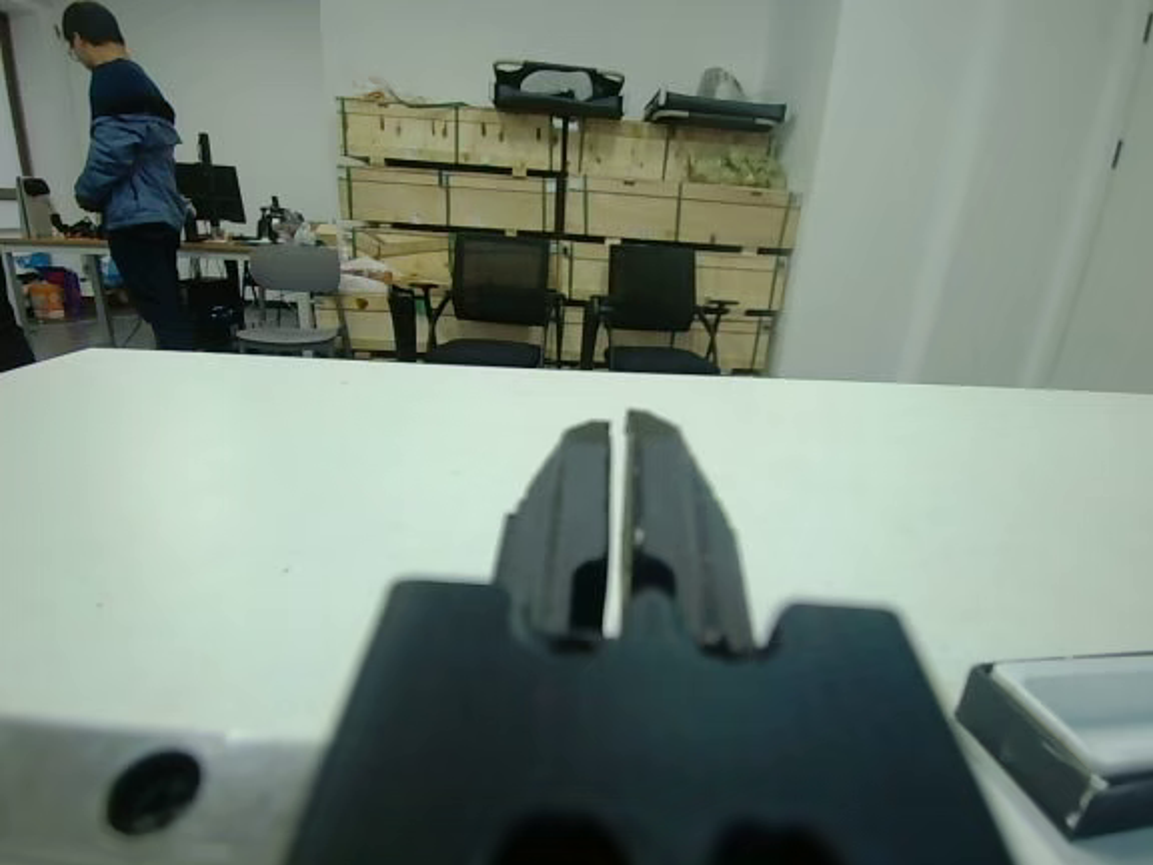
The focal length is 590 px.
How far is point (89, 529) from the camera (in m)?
0.320
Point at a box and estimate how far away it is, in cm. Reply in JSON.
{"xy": [1123, 741], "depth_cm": 19.2}
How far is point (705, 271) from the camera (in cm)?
333.5
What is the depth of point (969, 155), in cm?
275.0
